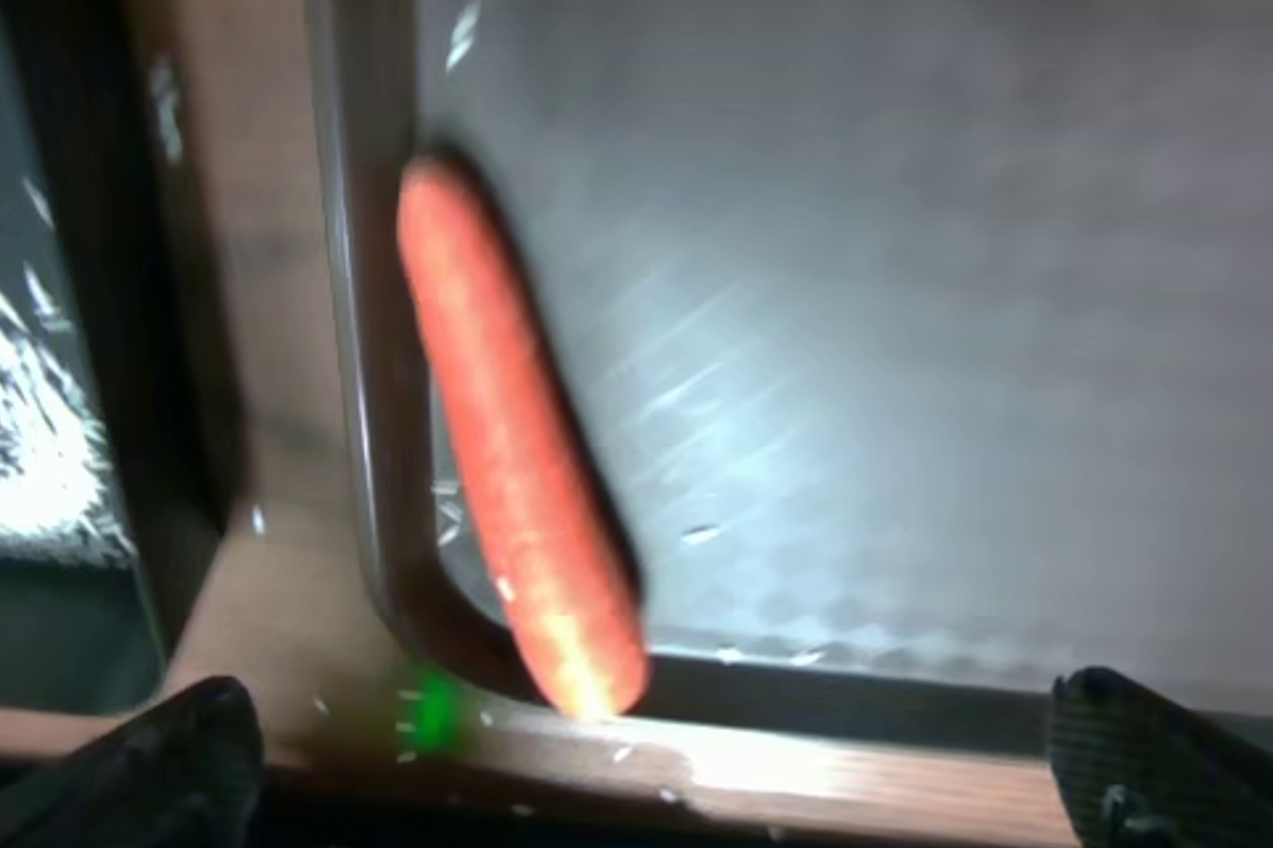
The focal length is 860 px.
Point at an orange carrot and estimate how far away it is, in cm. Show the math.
Position in the image: (553, 558)
Endpoints: (458, 459), (563, 421)
Apparent span = √((563 - 458)² + (459 - 421)²) = 112 px
Actual span ≈ 2.4 cm
Distance from the camera = focal length · actual span / apparent span = 860 · 2.4 / 112 = 18.4 cm
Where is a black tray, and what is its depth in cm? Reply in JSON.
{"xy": [1004, 217], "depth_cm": 17.1}
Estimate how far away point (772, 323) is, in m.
0.185
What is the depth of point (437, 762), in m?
0.272
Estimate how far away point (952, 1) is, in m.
0.151
